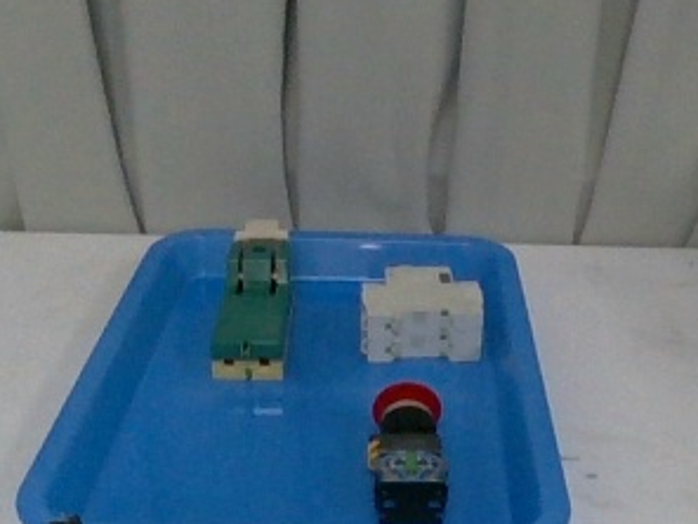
nearer the camera, the spot at pixel (477, 381) or the spot at pixel (536, 289) ... the spot at pixel (477, 381)
the spot at pixel (453, 263) range from camera ... 698 millimeters
more remote of the spot at pixel (218, 437) and the spot at pixel (404, 251) ... the spot at pixel (404, 251)
depth reading for the spot at pixel (244, 390) ... 579 millimeters
the spot at pixel (218, 437) to the spot at pixel (404, 251) dist ... 231 millimeters
